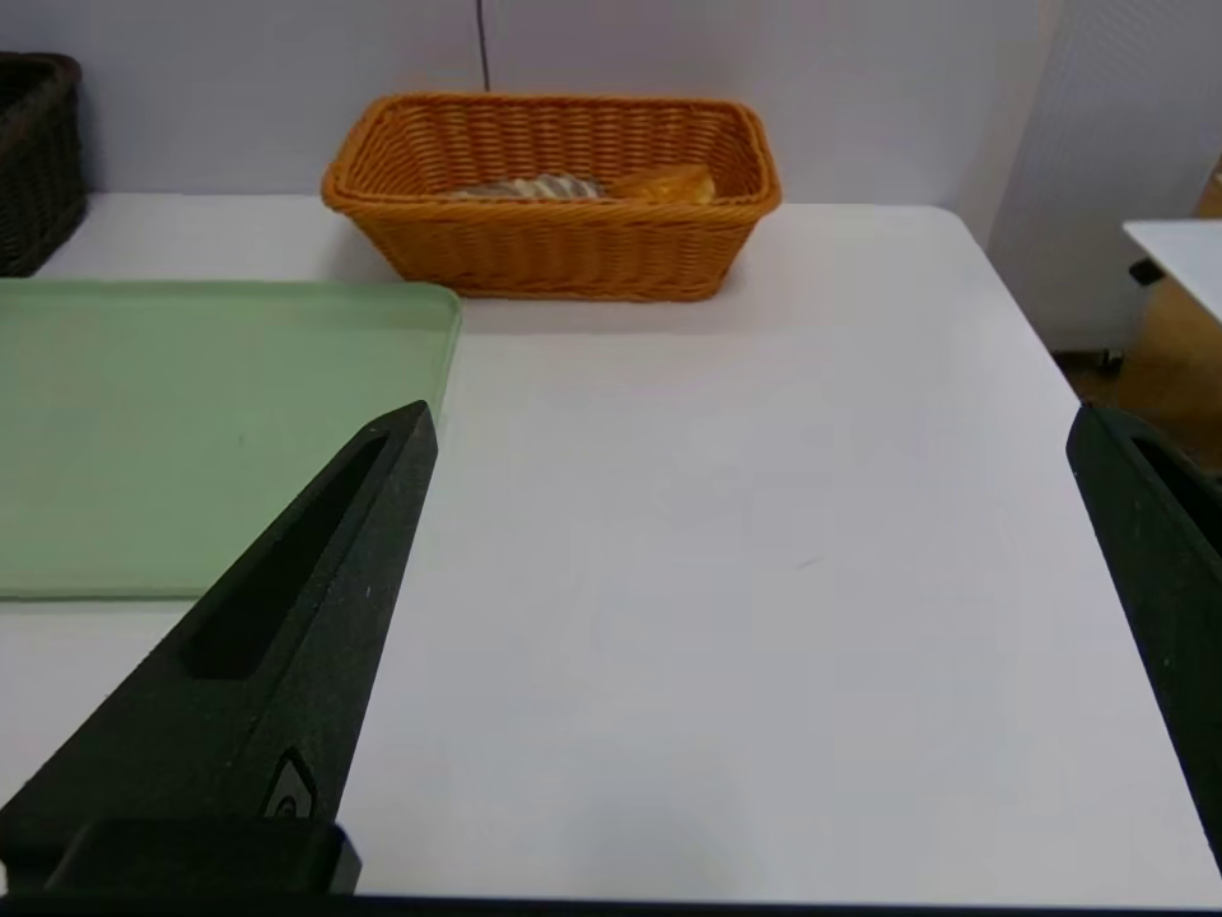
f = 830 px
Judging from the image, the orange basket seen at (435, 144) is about 29.1 cm long.
